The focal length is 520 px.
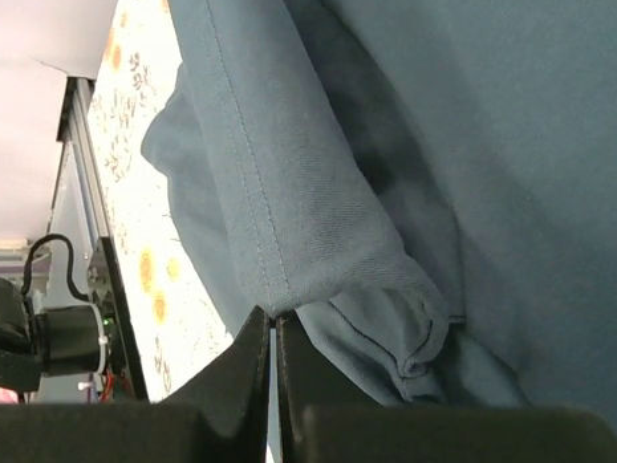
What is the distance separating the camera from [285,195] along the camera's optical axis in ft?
0.448

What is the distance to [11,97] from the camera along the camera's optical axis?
0.606 meters

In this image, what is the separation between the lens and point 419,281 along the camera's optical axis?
142 millimetres

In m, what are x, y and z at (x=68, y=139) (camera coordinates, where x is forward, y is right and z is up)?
(0.663, -0.313, 0.119)

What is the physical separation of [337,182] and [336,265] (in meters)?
0.025

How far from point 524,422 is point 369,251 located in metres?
0.102

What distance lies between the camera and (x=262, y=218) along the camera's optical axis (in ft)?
0.449

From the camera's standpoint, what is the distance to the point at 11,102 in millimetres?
611

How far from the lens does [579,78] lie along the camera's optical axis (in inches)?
5.64

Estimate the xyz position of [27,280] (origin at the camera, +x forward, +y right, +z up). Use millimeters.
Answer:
(474, -265, -46)

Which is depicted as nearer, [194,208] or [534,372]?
[534,372]

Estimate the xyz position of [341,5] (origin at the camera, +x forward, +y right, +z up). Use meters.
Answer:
(0.219, 0.014, 0.093)

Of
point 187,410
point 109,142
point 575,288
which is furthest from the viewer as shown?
point 109,142

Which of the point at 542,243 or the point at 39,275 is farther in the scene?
the point at 39,275

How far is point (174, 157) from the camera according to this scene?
12.39 inches

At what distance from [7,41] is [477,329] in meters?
0.601

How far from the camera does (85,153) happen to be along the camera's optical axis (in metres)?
0.597

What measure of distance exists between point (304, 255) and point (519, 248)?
66mm

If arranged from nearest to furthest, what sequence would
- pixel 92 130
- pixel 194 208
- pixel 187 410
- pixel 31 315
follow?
1. pixel 187 410
2. pixel 194 208
3. pixel 31 315
4. pixel 92 130

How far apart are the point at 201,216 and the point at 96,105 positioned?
0.345 m

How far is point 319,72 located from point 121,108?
0.318 meters

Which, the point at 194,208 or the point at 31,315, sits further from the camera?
the point at 31,315

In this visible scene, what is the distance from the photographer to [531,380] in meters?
0.149
